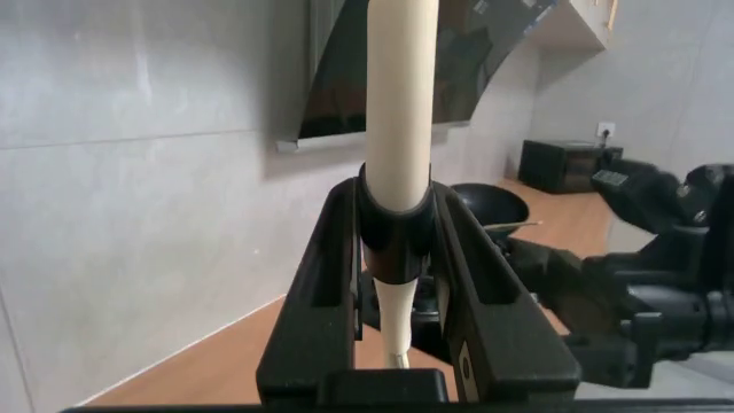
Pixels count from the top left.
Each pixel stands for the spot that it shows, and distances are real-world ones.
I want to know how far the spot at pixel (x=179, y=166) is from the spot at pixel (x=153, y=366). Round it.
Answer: roughly 37 cm
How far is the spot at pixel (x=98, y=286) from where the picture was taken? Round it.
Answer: roughly 61 cm
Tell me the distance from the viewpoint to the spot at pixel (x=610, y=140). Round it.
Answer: roughly 165 cm
